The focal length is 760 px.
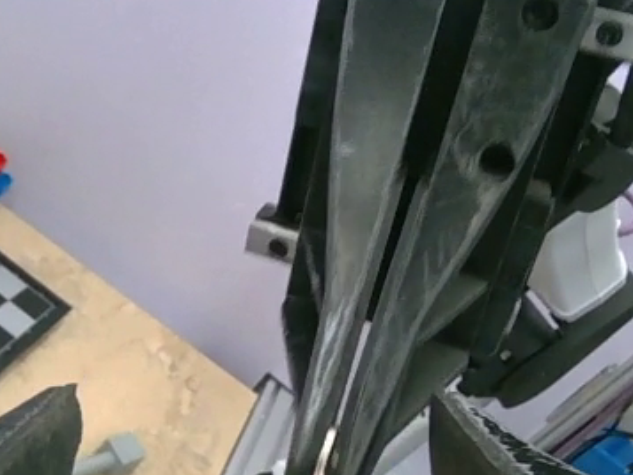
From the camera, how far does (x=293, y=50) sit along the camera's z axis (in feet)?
2.624

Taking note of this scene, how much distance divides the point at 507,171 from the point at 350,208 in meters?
0.035

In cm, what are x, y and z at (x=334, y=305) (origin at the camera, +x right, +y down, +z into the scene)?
(0.3, 1.4, 15.6)

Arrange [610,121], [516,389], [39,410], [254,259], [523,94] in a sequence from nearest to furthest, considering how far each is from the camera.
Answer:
1. [39,410]
2. [523,94]
3. [610,121]
4. [516,389]
5. [254,259]

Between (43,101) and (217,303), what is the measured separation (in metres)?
0.313

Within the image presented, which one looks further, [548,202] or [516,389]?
[516,389]

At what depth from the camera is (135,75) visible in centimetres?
84.5

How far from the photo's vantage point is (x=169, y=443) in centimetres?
80.0

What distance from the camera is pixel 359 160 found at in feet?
0.551

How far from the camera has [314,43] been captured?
0.192 meters

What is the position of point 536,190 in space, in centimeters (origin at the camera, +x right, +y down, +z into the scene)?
(5.6, -1.2, 19.7)

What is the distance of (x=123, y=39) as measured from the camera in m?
0.833

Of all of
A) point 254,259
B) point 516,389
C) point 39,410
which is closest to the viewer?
point 39,410

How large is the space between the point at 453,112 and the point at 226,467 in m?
0.728

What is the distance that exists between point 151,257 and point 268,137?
0.721 feet

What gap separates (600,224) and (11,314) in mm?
583

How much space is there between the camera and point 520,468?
0.327 feet

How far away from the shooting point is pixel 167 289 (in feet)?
3.098

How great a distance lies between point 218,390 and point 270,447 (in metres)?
0.092

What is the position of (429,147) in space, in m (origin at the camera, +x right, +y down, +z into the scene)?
(0.025, -0.020, 0.175)

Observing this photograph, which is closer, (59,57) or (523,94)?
(523,94)

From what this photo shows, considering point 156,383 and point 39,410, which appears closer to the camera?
point 39,410

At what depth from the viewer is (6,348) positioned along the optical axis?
0.734 meters
